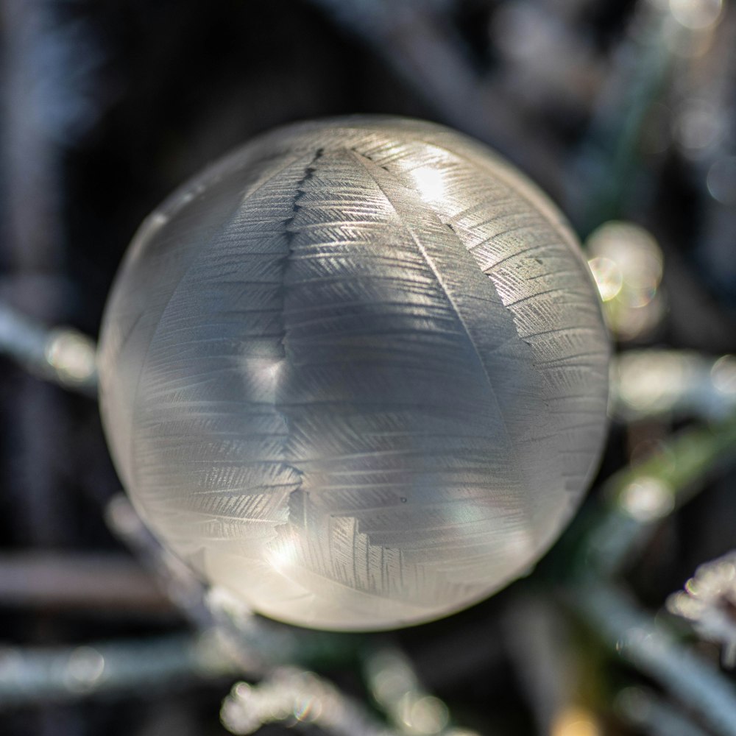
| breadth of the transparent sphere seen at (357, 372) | 3.5 cm. |
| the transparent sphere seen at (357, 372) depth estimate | 8.2 cm. |
